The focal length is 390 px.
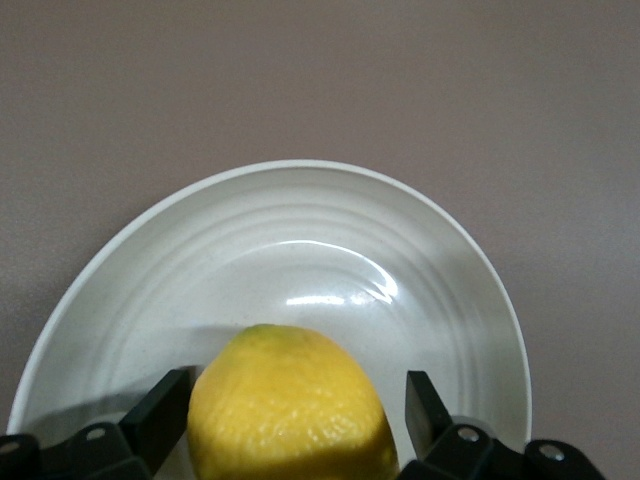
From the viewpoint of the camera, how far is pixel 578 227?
23.5cm

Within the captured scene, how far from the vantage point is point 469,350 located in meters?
0.183

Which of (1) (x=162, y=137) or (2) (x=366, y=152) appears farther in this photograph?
(2) (x=366, y=152)

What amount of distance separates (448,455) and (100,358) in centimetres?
11.4

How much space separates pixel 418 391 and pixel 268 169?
95 millimetres

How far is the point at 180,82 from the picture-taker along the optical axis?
163mm

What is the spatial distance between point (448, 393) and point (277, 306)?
3.63 inches

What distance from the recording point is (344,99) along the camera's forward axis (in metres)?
0.188

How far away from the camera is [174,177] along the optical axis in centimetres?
15.8

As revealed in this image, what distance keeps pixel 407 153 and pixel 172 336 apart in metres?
0.139

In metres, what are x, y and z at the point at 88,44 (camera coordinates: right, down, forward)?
(-0.093, -0.079, 0.152)

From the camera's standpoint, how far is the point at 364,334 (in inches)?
6.87

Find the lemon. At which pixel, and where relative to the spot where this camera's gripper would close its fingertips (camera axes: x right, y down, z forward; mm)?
[290,405], offset (2, -19, -60)

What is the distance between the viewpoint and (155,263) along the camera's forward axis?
0.456 ft

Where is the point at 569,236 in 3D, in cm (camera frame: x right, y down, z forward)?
(14.8, -0.5, 23.1)

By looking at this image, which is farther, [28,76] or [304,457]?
[28,76]

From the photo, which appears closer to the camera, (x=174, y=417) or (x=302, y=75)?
(x=174, y=417)

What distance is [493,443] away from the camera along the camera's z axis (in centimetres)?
10.4
